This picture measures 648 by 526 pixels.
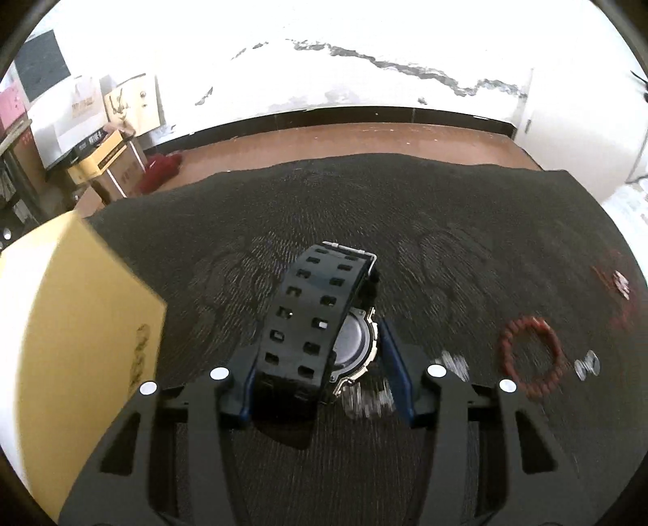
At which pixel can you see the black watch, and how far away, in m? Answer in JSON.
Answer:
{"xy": [324, 319], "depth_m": 0.084}

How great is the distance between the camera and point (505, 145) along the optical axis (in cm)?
116.7

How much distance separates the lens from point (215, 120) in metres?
1.139

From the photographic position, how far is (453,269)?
179 mm

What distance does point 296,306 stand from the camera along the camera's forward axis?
8.8 cm

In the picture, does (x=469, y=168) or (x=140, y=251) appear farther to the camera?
(x=469, y=168)

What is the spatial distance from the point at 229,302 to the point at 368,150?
1.095m

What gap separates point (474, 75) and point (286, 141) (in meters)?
1.202

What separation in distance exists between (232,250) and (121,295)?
0.342ft

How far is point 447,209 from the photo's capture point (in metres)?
0.217

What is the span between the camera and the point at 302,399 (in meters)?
0.077

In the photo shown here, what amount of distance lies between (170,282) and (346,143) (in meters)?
1.143

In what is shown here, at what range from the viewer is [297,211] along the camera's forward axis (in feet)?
0.732

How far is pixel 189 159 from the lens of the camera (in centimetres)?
117.8

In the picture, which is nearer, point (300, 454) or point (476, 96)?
point (300, 454)

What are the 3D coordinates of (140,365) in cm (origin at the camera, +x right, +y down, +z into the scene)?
(-12.1, 6.8, 11.9)

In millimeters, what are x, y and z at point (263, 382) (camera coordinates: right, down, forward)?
(-21, 42, 77)

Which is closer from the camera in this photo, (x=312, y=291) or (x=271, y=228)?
(x=312, y=291)
